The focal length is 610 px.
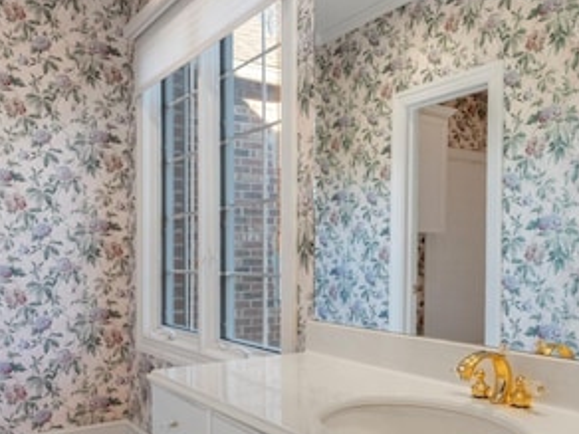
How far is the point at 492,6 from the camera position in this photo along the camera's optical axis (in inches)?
54.7

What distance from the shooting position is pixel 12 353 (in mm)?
3193

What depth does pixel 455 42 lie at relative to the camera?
148cm

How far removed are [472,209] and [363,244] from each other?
421mm

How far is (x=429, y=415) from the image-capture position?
4.24 ft

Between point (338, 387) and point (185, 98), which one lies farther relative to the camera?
point (185, 98)

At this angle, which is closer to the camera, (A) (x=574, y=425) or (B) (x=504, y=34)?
(A) (x=574, y=425)

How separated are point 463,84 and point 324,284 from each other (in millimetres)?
740

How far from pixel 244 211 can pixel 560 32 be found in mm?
1634

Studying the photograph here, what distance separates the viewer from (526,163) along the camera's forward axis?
129 cm

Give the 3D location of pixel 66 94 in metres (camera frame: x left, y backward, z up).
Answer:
(1.22, -3.40, 0.67)

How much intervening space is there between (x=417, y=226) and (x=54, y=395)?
2.56 meters

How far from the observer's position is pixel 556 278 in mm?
1227

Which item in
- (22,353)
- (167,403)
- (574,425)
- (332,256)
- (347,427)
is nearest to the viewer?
(574,425)

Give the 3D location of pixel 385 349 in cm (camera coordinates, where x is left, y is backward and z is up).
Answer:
(-26, -163, -36)

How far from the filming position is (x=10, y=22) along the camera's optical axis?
328cm

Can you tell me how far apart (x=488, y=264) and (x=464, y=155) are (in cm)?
26

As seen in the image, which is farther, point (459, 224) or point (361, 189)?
point (361, 189)

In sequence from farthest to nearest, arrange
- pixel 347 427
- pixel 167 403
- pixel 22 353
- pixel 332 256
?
pixel 22 353 → pixel 332 256 → pixel 167 403 → pixel 347 427

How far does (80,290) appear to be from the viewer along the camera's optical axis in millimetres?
3397

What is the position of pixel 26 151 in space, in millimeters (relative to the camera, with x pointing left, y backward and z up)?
(1393, -3276, 339)

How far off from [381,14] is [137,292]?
228 centimetres

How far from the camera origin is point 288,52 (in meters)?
2.02
